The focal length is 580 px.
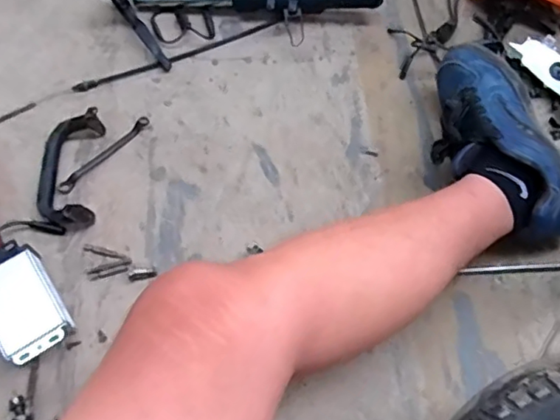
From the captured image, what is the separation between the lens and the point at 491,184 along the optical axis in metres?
0.619

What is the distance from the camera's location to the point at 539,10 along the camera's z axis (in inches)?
33.41

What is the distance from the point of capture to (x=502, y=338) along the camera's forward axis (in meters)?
0.668

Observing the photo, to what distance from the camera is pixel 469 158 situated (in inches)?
25.64

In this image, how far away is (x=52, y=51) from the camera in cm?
84.2

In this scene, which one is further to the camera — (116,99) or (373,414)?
(116,99)

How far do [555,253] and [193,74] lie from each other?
0.534 meters

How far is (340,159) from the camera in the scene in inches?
29.98

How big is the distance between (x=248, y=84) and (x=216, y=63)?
2.27 inches

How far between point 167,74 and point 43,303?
1.116ft

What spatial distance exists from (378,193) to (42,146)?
43.1cm

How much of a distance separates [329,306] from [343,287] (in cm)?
2.2

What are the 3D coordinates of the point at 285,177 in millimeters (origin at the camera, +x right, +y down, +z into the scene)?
(8, -43, 742)

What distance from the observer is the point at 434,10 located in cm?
85.7

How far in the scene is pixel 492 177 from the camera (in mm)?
642

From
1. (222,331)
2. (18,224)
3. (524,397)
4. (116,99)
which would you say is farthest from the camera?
(116,99)

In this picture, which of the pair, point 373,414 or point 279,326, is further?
point 373,414

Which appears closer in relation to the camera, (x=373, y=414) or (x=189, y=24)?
(x=373, y=414)

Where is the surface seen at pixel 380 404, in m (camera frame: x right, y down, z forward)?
(0.108, 0.206, 0.628)

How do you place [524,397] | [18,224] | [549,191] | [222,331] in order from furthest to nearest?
[18,224], [549,191], [524,397], [222,331]

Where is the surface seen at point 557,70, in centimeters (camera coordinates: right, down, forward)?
(39.2, -19.7, 77.6)

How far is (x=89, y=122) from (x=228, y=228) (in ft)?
0.752

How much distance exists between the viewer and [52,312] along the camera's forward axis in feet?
2.110
